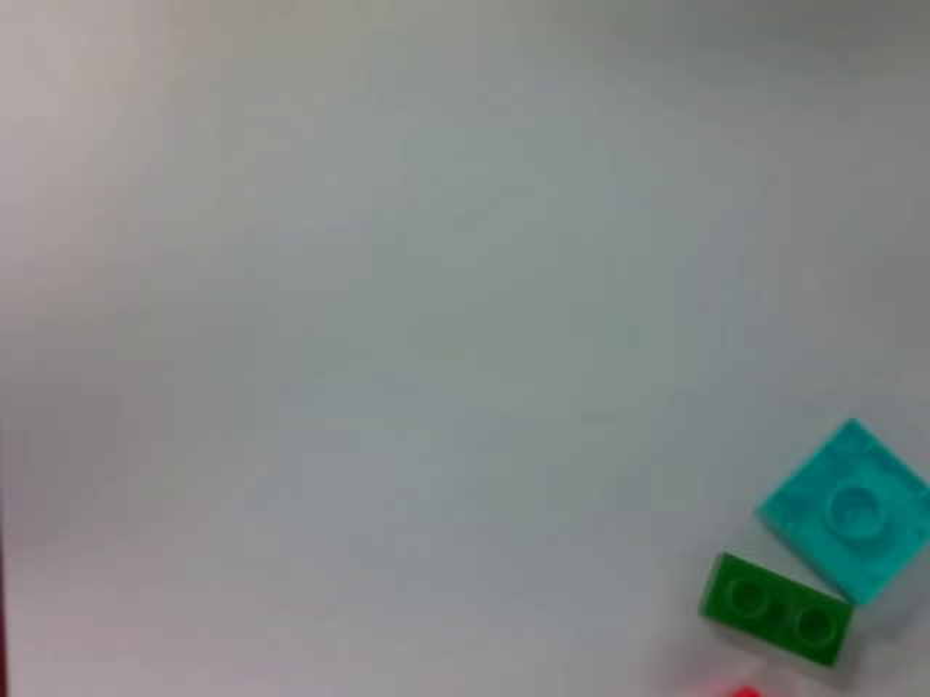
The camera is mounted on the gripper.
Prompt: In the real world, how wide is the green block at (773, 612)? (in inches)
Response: Roughly 0.6 inches.

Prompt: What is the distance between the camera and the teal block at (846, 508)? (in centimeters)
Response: I'd say 21.5 centimeters.

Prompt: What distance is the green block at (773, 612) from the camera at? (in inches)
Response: Close to 8.3 inches.

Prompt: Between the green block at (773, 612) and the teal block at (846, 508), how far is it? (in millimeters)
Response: It comes to 31 millimeters.

